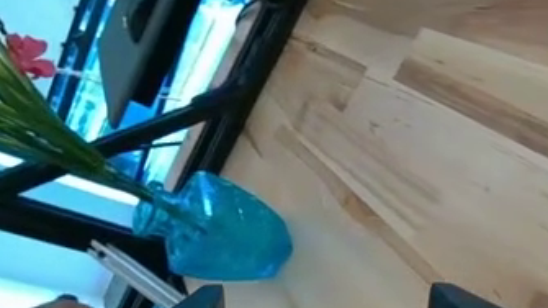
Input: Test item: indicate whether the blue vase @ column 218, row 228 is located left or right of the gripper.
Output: Hmm, left.
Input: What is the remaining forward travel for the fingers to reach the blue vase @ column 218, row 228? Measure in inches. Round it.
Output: Still 12 inches.
